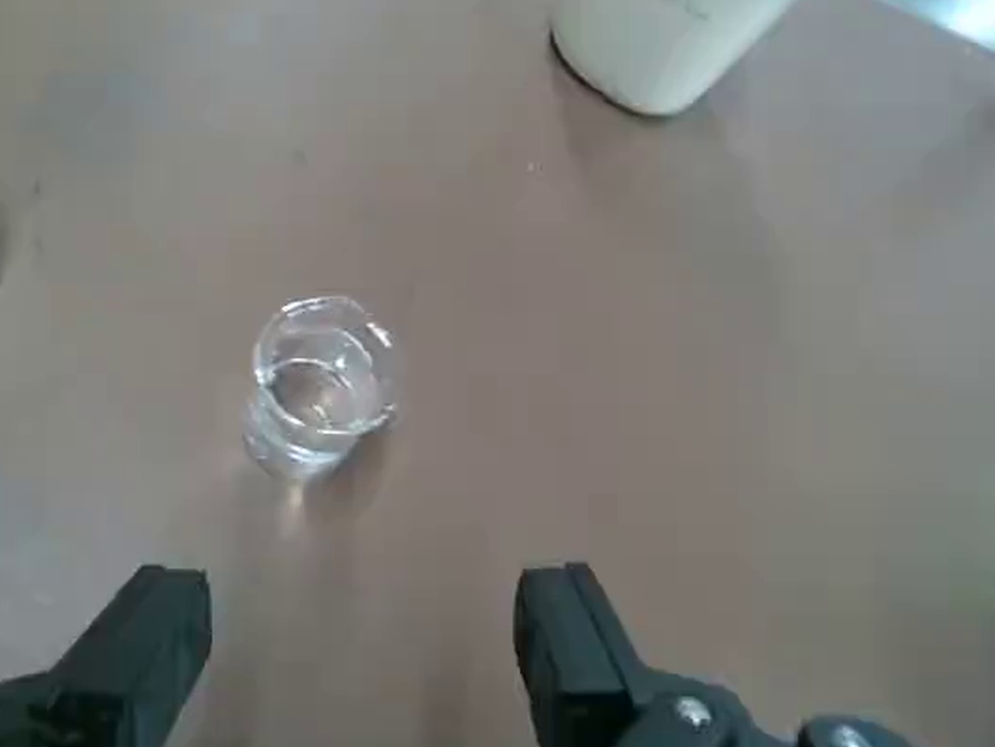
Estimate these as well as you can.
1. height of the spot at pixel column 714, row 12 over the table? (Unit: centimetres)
9.7 centimetres
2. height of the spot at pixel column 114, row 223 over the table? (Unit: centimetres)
0.0 centimetres
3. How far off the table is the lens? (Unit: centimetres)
32.5 centimetres
